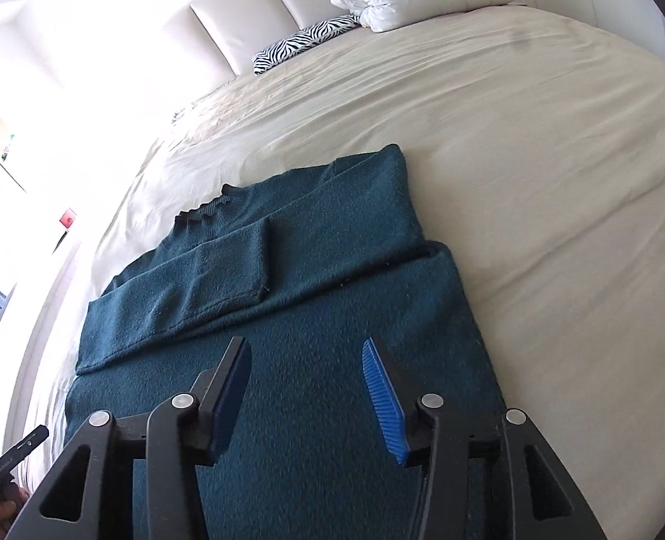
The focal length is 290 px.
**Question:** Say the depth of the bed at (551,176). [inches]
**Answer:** 7.1 inches from the camera.

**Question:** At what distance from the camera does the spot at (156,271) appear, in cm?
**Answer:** Estimated at 32.6 centimeters.

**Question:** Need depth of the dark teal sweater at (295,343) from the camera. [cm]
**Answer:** 19.1 centimeters or so.

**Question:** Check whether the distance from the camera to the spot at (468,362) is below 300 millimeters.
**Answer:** Yes

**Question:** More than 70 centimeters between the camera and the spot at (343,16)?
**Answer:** Yes

